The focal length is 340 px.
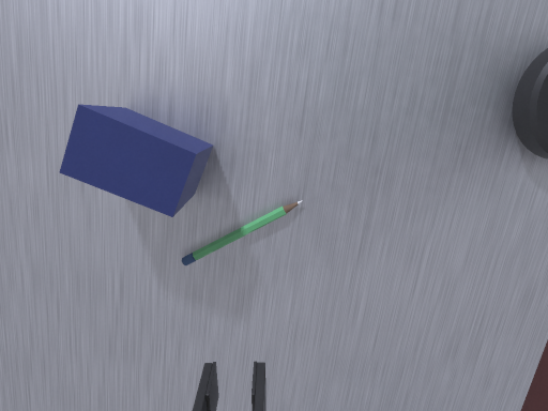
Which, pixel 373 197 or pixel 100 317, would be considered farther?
pixel 100 317

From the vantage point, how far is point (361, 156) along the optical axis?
0.853 ft

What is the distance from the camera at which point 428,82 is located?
0.810 feet

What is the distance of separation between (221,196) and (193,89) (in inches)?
3.24

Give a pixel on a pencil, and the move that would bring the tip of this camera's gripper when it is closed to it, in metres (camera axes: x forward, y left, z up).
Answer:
[238,233], offset (0.135, 0.014, 0.045)

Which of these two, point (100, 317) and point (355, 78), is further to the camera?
point (100, 317)

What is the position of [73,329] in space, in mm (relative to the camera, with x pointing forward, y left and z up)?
(294, 176, -108)

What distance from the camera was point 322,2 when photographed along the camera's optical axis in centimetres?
23.2

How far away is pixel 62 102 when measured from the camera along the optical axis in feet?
0.806

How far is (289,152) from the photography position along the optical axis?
258 mm

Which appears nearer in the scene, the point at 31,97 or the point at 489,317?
the point at 31,97

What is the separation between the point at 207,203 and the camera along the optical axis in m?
0.267

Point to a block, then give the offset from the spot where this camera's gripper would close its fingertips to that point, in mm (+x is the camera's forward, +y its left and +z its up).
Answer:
(135,157), offset (62, 65, 95)

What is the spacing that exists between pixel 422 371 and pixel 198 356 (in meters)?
0.207

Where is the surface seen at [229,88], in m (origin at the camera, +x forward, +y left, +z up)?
(0.245, 0.033, 0.086)

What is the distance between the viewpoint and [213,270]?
28.2 centimetres

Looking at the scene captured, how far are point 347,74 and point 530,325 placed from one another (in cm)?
27.6

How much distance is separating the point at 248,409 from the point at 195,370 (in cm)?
6.5

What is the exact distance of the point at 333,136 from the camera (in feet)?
0.839
